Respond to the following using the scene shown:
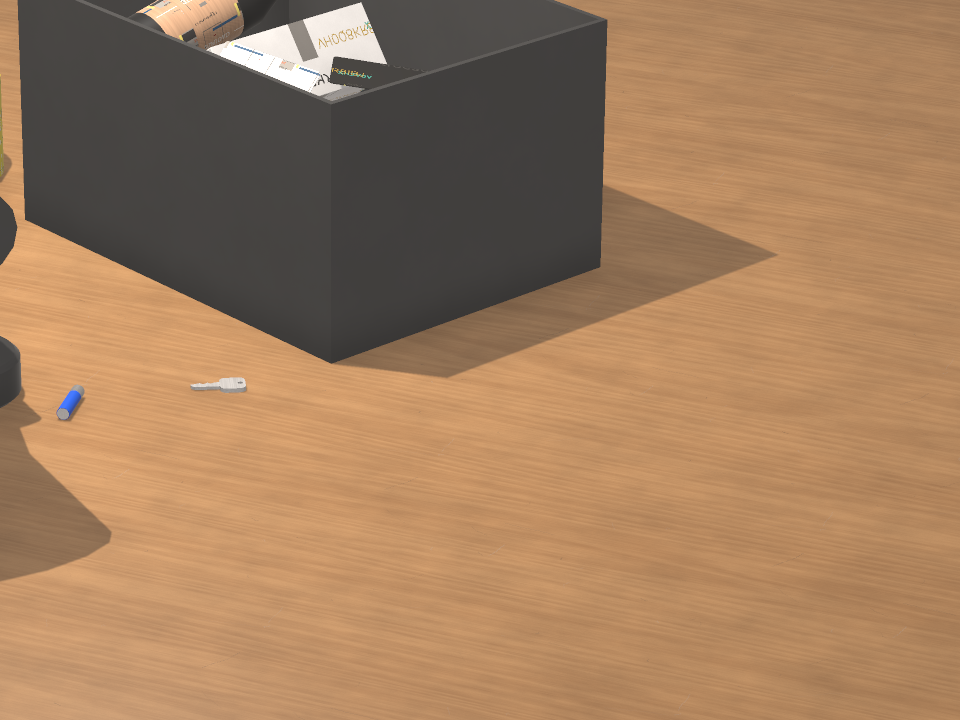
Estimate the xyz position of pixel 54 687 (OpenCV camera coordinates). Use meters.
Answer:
(-0.288, 0.221, 2.790)

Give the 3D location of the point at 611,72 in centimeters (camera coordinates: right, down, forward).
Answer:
(12.4, -27.2, 390.0)

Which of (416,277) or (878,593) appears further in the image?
(416,277)

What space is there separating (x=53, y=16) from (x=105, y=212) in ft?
0.554

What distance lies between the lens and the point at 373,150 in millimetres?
3239

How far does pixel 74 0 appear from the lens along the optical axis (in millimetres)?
3404

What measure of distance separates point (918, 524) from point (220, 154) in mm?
664

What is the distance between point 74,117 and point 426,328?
14.19 inches

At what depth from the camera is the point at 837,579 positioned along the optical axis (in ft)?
9.685

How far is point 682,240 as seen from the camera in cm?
352.5

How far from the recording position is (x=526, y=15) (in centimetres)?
344.3

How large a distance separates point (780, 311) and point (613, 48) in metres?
0.639

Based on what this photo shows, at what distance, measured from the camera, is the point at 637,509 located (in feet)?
10.008

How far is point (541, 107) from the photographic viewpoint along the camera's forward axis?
11.013ft

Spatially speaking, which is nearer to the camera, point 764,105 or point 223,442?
point 223,442

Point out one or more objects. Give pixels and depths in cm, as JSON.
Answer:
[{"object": "battery", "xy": [70, 402], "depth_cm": 318.4}, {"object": "card", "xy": [367, 73], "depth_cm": 343.1}]

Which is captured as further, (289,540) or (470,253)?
(470,253)

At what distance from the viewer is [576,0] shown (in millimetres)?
4086
